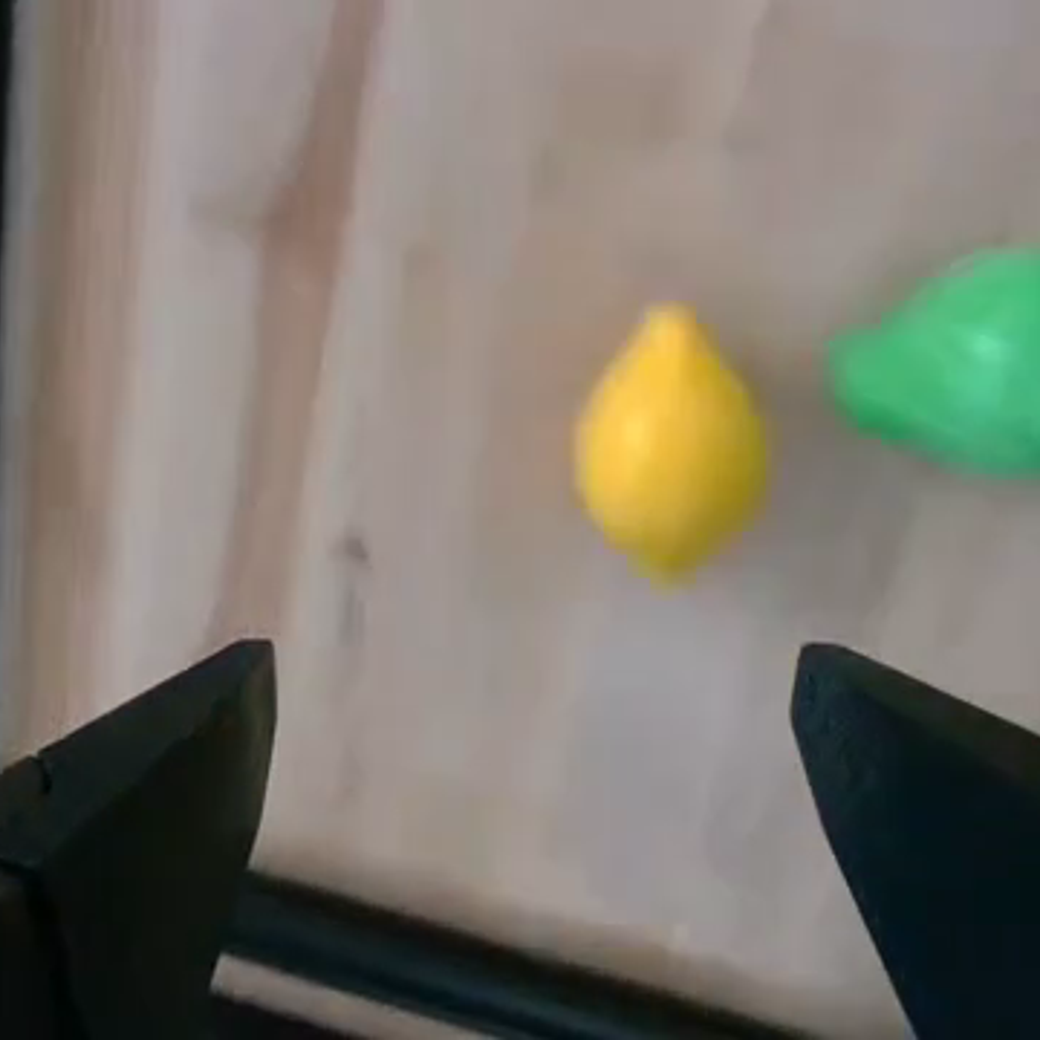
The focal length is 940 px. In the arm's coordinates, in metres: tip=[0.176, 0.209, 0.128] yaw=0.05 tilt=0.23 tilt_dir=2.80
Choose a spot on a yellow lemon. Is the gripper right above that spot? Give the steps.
Yellow lemon: pixel (668, 446)
Spot straight below the gripper: (619, 491)
Error right in the image ≈ 0.010 m
Error up in the image ≈ 0.011 m
Image right, in the arm's axes = (cos(yaw), sin(yaw)) = (cos(0.05), sin(0.05)) = (0.999, 0.050)
Image up, in the arm's axes = (-sin(yaw), cos(yaw)) = (-0.050, 0.999)
Move = error right * image right + error up * image up = 0.010 * (0.999, 0.050) + 0.011 * (-0.050, 0.999) = (0.009, 0.011) m
Target = tip + move = (0.176, 0.209) + (0.009, 0.011) = (0.185, 0.220) m
Distance to move = sqrt(0.009^2 + 0.011^2) = 0.014 m
Lined up (within 0.02 m)? 0.014 < 0.02, so yes
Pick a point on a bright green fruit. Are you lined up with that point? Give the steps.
Bright green fruit: pixel (986, 359)
Spot straight below the gripper: (619, 491)
Error right in the image ≈ 0.070 m
Error up in the image ≈ 0.032 m
Image right, in the arm's axes = (cos(yaw), sin(yaw)) = (cos(0.05), sin(0.05)) = (0.999, 0.050)
Image up, in the arm's axes = (-sin(yaw), cos(yaw)) = (-0.050, 0.999)
Move = error right * image right + error up * image up = 0.070 * (0.999, 0.050) + 0.032 * (-0.050, 0.999) = (0.068, 0.035) m
Target = tip + move = (0.176, 0.209) + (0.068, 0.035) = (0.244, 0.244) m
Distance to move = sqrt(0.068^2 + 0.035^2) = 0.076 m
Lined up (within 0.02 m)? 0.076 >= 0.02, so no
